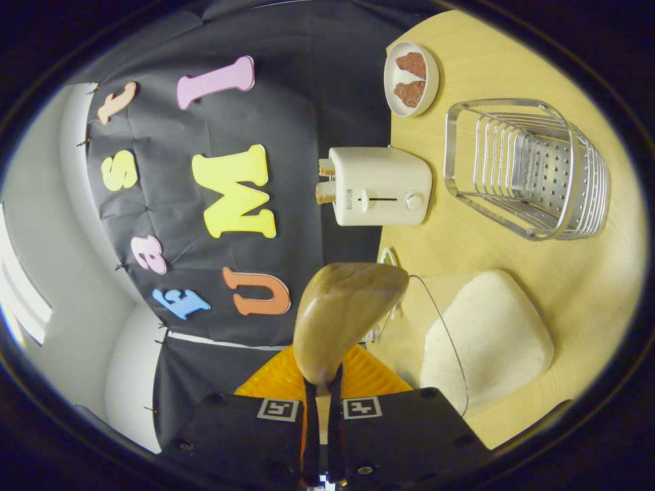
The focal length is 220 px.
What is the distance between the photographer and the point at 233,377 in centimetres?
100.2

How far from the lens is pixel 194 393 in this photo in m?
0.952

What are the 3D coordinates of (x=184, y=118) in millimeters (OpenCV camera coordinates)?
(-481, -503, 505)

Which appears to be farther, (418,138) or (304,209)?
(304,209)

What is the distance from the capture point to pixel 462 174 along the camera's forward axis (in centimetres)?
25.0

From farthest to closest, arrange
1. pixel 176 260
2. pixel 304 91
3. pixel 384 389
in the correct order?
1. pixel 176 260
2. pixel 304 91
3. pixel 384 389

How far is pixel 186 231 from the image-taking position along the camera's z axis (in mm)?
788

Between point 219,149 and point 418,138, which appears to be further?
point 219,149

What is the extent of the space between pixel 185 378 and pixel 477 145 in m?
1.835

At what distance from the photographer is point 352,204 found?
348 mm

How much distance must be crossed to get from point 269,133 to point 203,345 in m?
1.392

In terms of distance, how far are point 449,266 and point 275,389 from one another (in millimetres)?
317

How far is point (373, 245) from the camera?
78.7 cm

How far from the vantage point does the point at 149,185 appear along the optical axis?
65.3cm

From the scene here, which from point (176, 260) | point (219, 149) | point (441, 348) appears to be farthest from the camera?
point (176, 260)

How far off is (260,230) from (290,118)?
458 mm

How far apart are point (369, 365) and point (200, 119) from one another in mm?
816

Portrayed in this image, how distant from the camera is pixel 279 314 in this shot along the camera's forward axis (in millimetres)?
991

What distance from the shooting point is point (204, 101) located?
471mm

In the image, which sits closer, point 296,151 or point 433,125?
point 433,125

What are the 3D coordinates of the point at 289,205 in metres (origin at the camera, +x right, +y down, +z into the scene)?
(-0.125, -0.151, 0.713)

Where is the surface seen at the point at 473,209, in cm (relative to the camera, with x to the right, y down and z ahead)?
(19.2, -5.5, 23.8)

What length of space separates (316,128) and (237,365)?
1353 millimetres
